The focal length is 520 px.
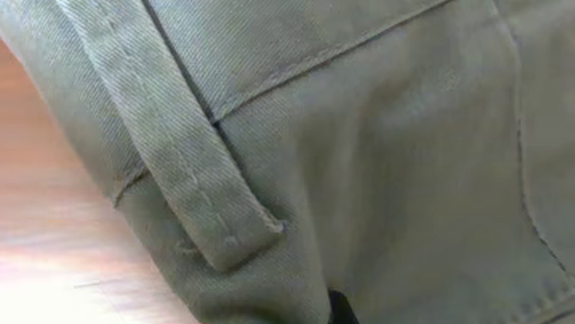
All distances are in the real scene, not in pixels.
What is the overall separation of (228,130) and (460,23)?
56 mm

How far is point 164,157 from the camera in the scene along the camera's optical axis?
0.315 feet

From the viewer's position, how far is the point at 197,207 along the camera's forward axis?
0.319ft

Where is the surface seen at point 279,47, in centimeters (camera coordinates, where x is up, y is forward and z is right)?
(2.3, 10.2, -0.2)

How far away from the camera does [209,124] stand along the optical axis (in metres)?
0.098

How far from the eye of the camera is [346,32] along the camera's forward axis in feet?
0.344

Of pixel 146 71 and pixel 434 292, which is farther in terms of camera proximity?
pixel 434 292

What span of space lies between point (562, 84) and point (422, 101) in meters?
0.037

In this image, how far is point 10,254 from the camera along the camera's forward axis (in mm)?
125

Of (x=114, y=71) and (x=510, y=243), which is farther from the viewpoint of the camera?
(x=510, y=243)

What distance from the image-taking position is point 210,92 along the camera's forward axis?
0.100 metres

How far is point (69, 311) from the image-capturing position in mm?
128

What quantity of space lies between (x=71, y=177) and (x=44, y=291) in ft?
0.092

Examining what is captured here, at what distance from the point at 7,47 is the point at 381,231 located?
0.095m

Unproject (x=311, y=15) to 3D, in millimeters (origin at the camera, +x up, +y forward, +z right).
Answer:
(30, 104, 5)

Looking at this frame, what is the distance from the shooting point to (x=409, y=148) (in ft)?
0.359

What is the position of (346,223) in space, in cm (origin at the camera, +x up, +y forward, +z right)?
(-1.3, 10.8, 1.2)

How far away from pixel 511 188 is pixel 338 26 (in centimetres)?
5.5

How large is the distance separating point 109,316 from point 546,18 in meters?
0.126

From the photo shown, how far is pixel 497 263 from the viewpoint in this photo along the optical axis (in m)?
0.119

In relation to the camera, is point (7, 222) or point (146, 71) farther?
point (7, 222)
